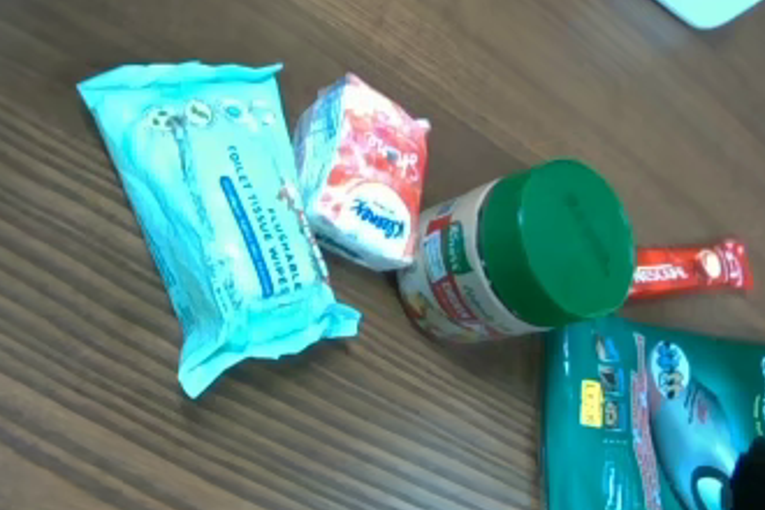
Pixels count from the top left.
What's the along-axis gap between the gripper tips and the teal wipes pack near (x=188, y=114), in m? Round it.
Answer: 0.20 meters
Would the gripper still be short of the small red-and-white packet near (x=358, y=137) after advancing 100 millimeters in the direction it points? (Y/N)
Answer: Y
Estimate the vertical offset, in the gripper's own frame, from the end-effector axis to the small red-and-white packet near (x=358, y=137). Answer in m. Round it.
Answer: 0.04 meters down
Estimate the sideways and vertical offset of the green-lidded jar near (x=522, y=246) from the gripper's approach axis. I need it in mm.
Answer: 66 millimeters right and 62 millimeters down
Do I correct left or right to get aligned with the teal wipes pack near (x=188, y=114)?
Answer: left
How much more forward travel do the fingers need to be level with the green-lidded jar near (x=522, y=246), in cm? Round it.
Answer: 18 centimeters
